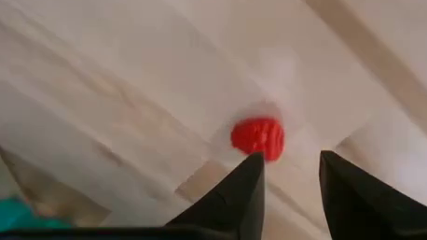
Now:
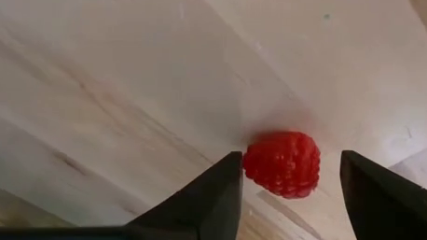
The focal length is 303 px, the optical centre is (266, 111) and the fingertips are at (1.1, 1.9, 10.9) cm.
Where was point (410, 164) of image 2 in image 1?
[355, 139]
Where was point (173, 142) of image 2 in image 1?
[182, 131]
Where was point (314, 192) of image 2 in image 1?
[282, 160]
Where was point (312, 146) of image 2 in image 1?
[279, 128]
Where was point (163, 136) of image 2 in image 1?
[175, 127]
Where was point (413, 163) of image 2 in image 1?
[357, 138]
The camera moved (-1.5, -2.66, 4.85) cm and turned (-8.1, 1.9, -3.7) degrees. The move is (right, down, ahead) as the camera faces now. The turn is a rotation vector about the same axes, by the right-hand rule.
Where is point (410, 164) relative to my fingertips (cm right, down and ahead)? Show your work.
Same point in image 1: (355, 139)
Lens distortion: small
Without the rotation = (355, 139) rotated by (8.1, -1.9, 3.7) degrees = (343, 101)
Disparity in x = 343 - 410 = -67 px
Pixels from centre = 343 - 266 = 77 px
Depth = (focal length * move right - pixels from centre * move ahead) / disparity = (303 * (-1.5) - 77 * 4.85) / (-67) = (-454.5 - 373.45) / (-67) = -827.95 / (-67) = 12.4 cm
Right of the camera = (x - centre x) * depth / focal length = (410 - 266) * 12.4 / 303 = 5.9 cm
Down from the camera = (y - centre y) * depth / focal length = (164 - 111) * 12.4 / 303 = 2.2 cm
From the fingertips = (right, down, depth) - fingertips = (5.9, 2.2, 12.4) - (1.1, 1.9, 10.9) = (4.8, 0.3, 1.5) cm
Between the fingers? maybe
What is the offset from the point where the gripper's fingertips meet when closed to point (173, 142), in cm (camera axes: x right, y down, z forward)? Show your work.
Same point in image 1: (182, 131)
Lens distortion: small
Without the rotation = (182, 131) rotated by (8.1, -1.9, 3.7) degrees = (171, 82)
Disparity in y = 82 - 142 = -60 px
Pixels from centre = 82 - 111 = -29 px
Depth = (focal length * move down - pixels from centre * move ahead) / disparity = (303 * (-2.66) - (-29) * 4.85) / (-60) = (-805.98 - (-140.65)) / (-60) = -665.33 / (-60) = 11.1 cm
Right of the camera = (x - centre x) * depth / focal length = (173 - 266) * 11.1 / 303 = -3.4 cm
Down from the camera = (y - centre y) * depth / focal length = (142 - 111) * 11.1 / 303 = 1.1 cm
From the fingertips = (right, down, depth) - fingertips = (-3.4, 1.1, 11.1) - (1.1, 1.9, 10.9) = (-4.5, -0.8, 0.2) cm
Between the fingers? maybe
